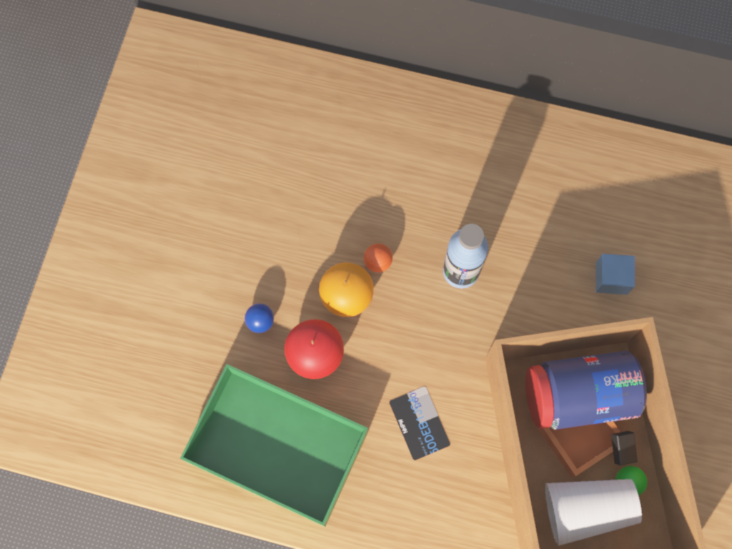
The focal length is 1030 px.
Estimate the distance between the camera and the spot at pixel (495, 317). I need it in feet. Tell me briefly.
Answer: I'd say 4.6 feet.
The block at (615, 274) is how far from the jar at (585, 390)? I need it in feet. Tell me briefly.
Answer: Just about 0.6 feet.
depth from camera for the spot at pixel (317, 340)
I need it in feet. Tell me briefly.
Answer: Around 4.4 feet.
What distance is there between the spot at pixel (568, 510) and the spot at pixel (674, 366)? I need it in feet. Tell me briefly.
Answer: Best guess: 0.9 feet.
